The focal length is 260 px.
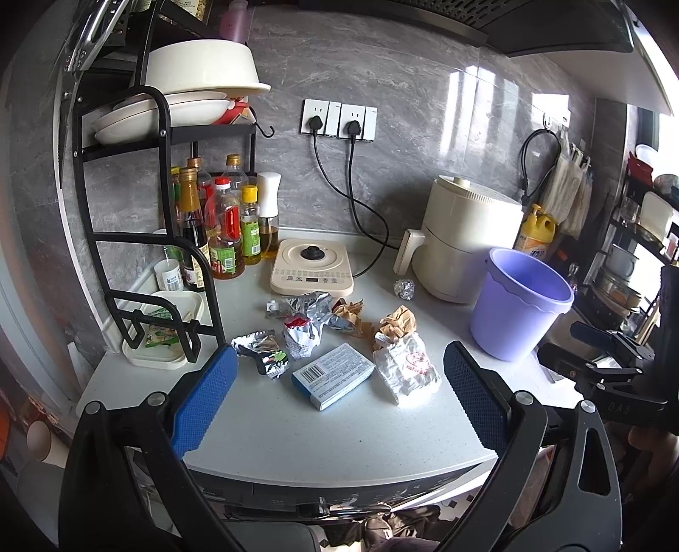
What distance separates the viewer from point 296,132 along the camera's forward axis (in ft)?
1.82

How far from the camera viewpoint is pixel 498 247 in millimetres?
455

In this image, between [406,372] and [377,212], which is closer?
[406,372]

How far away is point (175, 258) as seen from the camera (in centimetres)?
44.7

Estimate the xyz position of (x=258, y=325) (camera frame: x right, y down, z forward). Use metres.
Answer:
(-0.140, 0.093, 0.435)

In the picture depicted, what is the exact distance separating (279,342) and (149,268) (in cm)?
30.6

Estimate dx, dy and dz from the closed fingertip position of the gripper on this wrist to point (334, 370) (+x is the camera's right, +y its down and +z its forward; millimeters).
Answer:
(-6, 103, 219)

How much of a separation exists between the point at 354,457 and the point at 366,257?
51.1 centimetres

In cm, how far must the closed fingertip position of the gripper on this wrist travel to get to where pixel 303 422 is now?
23.2

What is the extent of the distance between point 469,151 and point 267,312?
646mm

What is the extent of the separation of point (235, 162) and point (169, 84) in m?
0.35

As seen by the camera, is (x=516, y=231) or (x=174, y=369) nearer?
(x=174, y=369)

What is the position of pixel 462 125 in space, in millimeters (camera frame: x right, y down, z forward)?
(327, -388, 554)

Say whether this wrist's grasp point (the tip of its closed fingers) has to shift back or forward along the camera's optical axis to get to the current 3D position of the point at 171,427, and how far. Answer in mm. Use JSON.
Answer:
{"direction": "back", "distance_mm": 73}

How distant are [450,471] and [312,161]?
0.67 meters

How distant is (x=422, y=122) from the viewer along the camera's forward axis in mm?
553

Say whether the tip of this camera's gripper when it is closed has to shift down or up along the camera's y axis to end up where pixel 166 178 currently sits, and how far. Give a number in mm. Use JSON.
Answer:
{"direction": "up", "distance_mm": 130}

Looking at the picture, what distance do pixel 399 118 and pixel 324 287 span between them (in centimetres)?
44.3

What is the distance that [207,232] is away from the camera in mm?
480

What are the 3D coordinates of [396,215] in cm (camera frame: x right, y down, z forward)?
(15.6, -15.4, 68.3)

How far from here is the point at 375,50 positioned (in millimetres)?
451

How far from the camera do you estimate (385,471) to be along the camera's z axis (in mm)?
242

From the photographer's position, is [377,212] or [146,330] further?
[377,212]

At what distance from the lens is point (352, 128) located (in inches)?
21.27

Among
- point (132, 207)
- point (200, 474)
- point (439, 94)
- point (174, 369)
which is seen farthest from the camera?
point (439, 94)

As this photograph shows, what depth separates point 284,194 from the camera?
0.64 metres

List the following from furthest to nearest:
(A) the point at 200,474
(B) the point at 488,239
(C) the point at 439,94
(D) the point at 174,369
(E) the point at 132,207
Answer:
(C) the point at 439,94, (B) the point at 488,239, (E) the point at 132,207, (D) the point at 174,369, (A) the point at 200,474
